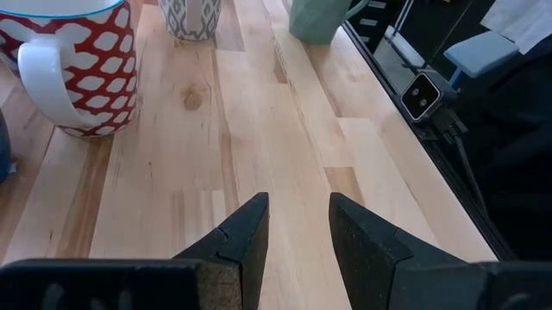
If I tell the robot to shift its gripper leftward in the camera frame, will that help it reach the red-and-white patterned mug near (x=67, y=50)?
Yes.
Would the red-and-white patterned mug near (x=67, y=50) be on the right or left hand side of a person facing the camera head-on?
Right.
